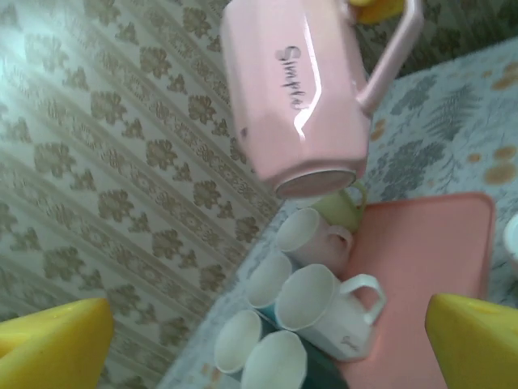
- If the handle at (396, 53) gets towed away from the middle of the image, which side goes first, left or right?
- right
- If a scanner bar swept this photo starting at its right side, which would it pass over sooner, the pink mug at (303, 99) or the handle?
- the handle
